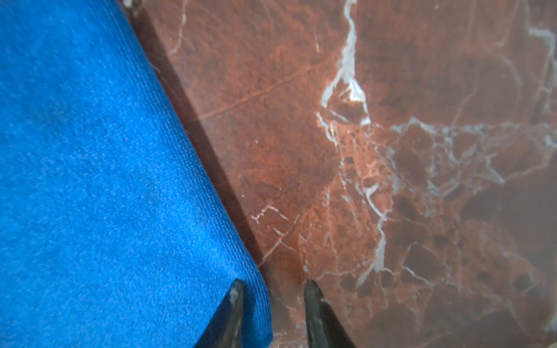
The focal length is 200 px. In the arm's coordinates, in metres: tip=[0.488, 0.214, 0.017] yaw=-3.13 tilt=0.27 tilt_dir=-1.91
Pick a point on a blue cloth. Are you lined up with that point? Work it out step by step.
Blue cloth: at (124, 255)
Spot straight below the gripper: (268, 287)
Error right in the image ≈ -0.064 m
Error up in the image ≈ 0.019 m
Image right, in the arm's axes = (cos(yaw), sin(yaw)) = (cos(-3.13), sin(-3.13)) = (-1.000, -0.012)
Image up, in the arm's axes = (-sin(yaw), cos(yaw)) = (0.012, -1.000)
Move = error right × image right + error up × image up = -0.064 × (-1.000, -0.012) + 0.019 × (0.012, -1.000) = (0.064, -0.018) m
Target = tip + move = (0.488, 0.214) + (0.064, -0.018) = (0.552, 0.196) m
Length of the move = √(0.064² + (-0.018)²) = 0.066 m
Lined up (within 0.02 m)? 0.066 ≥ 0.02, so no
